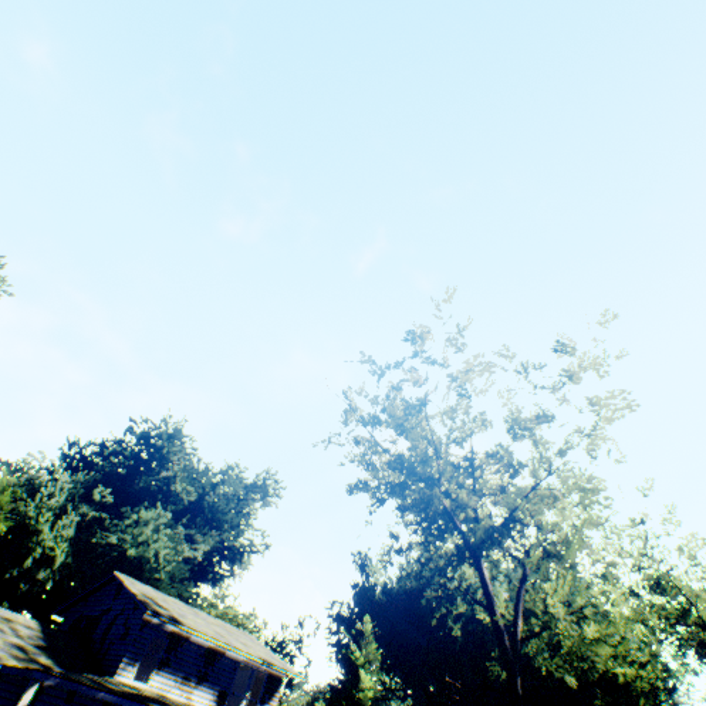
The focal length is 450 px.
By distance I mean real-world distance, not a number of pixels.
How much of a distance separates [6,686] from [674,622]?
51.0 metres

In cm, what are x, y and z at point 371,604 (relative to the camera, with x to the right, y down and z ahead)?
(307, 4000, 7047)

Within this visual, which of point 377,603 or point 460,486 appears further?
point 377,603

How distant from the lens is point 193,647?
24.4 meters

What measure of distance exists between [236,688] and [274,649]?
1540 inches

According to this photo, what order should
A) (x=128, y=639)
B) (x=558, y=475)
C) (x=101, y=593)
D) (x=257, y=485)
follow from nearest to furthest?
(x=558, y=475), (x=128, y=639), (x=101, y=593), (x=257, y=485)

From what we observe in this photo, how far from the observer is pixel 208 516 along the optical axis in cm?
4622

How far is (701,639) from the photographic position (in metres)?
33.6

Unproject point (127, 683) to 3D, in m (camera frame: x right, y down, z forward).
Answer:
(-10.27, 15.26, 20.83)

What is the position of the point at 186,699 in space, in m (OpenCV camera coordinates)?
(-8.47, 17.92, 23.22)

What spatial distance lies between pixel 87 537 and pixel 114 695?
2876cm

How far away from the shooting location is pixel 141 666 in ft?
74.0

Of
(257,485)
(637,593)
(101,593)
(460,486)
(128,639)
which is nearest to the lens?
(460,486)

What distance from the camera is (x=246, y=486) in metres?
48.8

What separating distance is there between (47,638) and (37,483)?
2360 cm

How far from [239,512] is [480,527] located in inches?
1366

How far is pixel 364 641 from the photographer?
51.6 m

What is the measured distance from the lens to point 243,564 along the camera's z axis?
44.1m

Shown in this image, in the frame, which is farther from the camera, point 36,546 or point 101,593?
point 36,546

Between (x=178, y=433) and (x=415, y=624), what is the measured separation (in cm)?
4442

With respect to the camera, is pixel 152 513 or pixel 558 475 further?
pixel 152 513

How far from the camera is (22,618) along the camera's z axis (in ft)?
76.2

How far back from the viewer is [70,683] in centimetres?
1612
